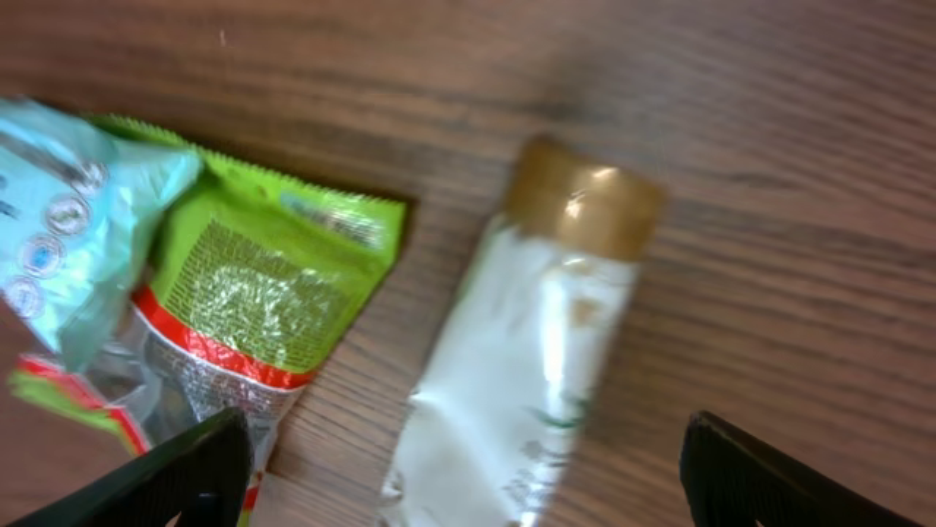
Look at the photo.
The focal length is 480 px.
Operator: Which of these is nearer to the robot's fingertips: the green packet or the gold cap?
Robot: gold cap
